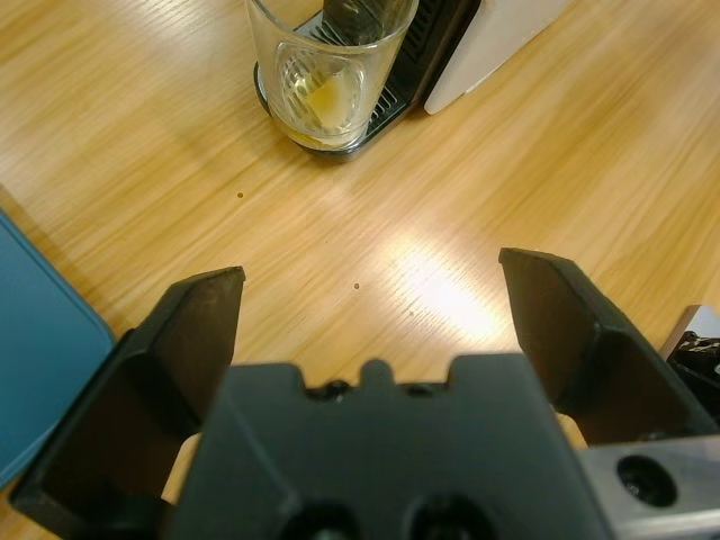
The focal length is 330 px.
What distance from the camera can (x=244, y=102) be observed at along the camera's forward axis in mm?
225

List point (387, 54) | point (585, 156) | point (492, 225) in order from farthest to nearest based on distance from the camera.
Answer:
1. point (585, 156)
2. point (492, 225)
3. point (387, 54)

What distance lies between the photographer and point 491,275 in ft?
0.83

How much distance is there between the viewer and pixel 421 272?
0.24 meters

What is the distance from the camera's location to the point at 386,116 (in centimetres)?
21.9

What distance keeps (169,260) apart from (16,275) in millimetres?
83

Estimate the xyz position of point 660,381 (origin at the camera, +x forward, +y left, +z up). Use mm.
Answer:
(63, -56, -17)

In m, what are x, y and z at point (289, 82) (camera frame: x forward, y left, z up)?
(0.152, 0.035, 0.095)

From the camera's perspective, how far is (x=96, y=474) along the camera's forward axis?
0.198 ft

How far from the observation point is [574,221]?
0.27m

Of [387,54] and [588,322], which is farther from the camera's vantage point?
[387,54]

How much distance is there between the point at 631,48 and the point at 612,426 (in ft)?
1.32

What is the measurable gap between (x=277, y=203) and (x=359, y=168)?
6.4cm

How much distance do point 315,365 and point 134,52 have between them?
23.6cm

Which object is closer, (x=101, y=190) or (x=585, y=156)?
(x=101, y=190)

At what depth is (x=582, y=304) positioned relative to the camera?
0.08 meters

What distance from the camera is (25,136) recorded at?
0.20m

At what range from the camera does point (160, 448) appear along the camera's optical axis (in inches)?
3.10

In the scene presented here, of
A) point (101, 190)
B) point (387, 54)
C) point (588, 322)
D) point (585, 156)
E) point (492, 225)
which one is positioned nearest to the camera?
point (588, 322)

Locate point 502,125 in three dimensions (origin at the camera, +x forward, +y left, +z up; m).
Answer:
(0.268, -0.108, 0.134)

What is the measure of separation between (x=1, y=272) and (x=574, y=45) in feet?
1.51

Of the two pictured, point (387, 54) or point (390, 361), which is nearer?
point (387, 54)

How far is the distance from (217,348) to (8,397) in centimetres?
18.2
